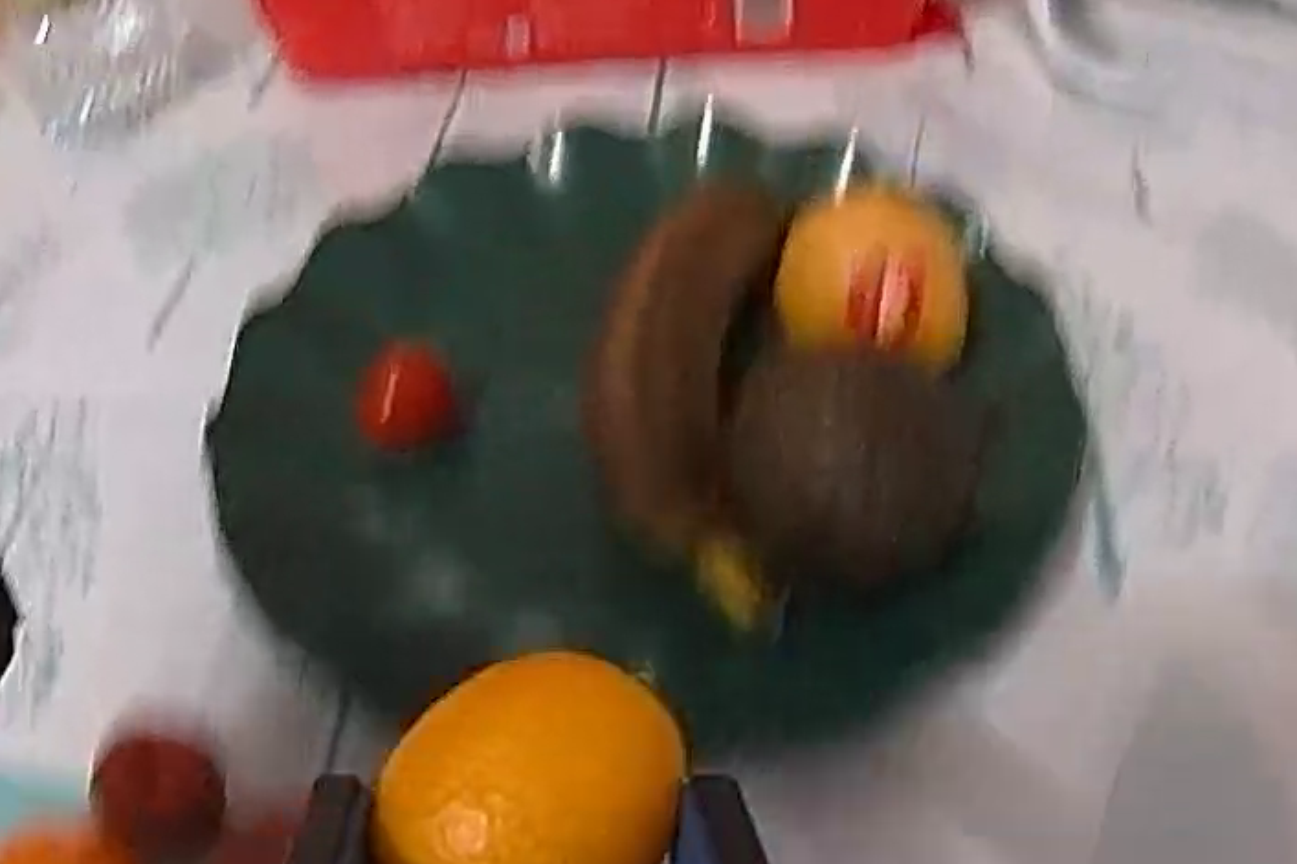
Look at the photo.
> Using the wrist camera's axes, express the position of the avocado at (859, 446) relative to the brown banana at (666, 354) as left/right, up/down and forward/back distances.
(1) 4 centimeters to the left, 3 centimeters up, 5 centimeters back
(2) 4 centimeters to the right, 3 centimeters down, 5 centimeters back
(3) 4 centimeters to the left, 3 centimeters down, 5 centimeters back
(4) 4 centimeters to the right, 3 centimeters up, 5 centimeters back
2
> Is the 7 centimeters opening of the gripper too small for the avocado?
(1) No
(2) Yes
1
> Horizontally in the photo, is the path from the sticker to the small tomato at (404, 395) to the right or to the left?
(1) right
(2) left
2
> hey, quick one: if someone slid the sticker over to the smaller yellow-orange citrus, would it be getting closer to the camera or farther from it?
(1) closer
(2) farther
1
